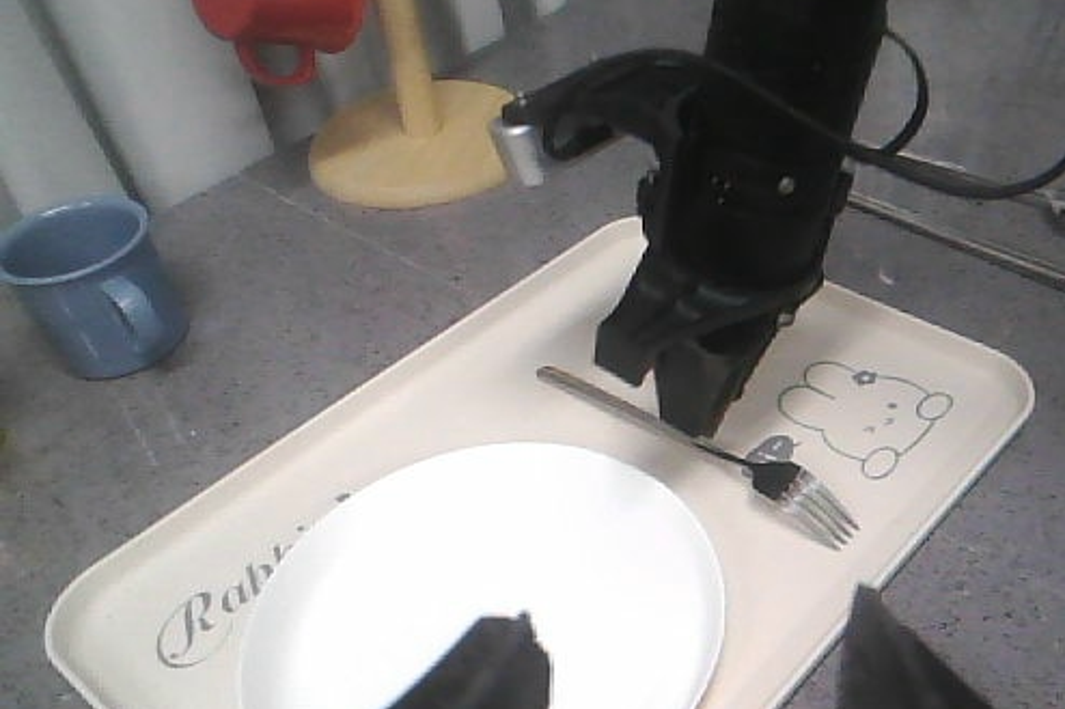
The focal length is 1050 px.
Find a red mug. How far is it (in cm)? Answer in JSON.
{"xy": [309, 14], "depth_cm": 57.9}
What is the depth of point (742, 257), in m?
0.376
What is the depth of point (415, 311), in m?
0.580
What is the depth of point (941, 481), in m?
0.466
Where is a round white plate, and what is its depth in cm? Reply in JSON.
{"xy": [563, 535], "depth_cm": 45.0}
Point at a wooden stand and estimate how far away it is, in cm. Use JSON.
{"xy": [404, 147], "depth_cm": 68.9}
